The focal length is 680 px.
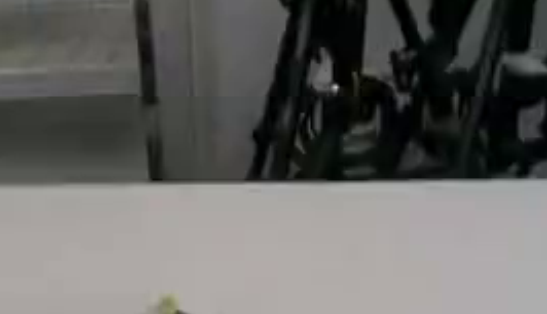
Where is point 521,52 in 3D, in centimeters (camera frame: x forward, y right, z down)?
(109.2, 35.9, -15.3)

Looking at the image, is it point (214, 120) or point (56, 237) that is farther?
point (214, 120)

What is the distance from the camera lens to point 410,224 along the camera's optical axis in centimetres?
39.8

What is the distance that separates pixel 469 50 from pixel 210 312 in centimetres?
83.8

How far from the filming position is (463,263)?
14.25 inches

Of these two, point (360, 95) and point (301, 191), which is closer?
point (301, 191)

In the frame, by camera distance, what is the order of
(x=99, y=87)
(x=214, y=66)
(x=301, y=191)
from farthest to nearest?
(x=214, y=66)
(x=99, y=87)
(x=301, y=191)

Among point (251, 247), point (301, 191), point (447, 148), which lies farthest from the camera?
point (447, 148)

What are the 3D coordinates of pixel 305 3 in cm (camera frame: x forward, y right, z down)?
(93.8, 3.8, -20.4)

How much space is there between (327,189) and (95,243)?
0.148 metres

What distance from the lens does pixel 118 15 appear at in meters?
1.101

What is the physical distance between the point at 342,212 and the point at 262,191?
0.053m

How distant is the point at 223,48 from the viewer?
1369 millimetres

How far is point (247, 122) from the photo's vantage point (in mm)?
1421

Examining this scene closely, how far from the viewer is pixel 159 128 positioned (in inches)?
32.92

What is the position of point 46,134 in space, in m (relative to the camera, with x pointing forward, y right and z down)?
(1.249, -0.431, -0.044)

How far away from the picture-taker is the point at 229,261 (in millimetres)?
361

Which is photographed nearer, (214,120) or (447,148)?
(447,148)

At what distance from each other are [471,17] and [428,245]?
76.4cm

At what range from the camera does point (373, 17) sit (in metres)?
1.297

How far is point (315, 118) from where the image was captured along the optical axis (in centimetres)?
98.7

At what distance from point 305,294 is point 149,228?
4.21 inches

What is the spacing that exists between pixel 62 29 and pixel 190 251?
2.538 ft
